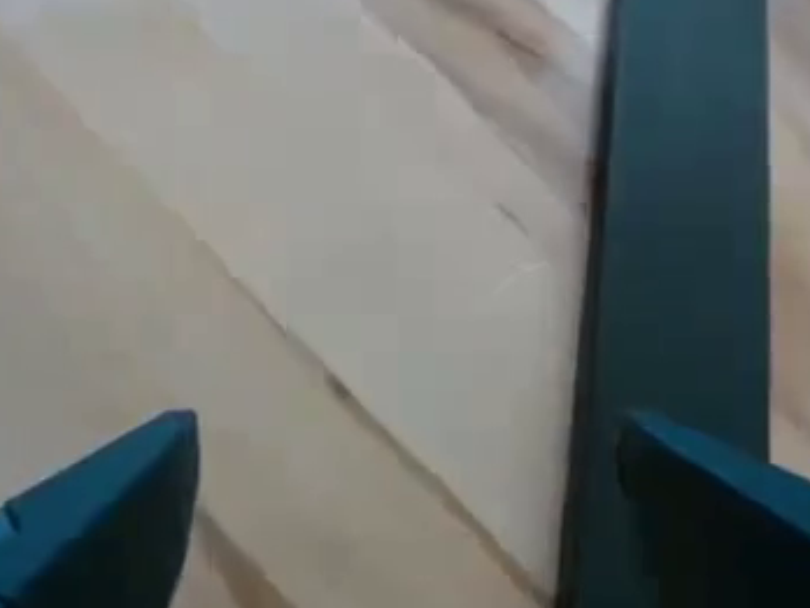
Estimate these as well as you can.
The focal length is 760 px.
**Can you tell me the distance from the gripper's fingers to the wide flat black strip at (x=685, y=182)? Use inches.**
5.9 in

